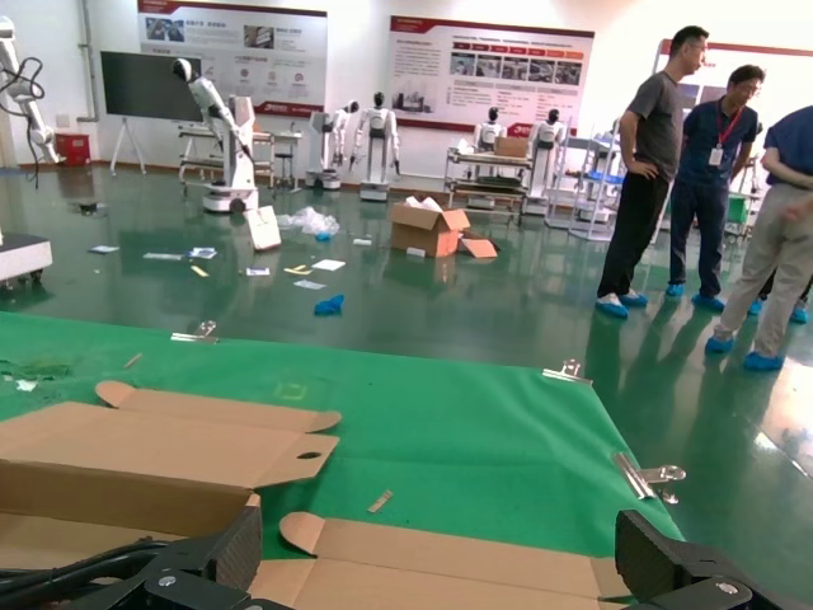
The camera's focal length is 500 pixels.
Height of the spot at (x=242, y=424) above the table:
0.0 inches.
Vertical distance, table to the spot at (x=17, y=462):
1.8 inches.
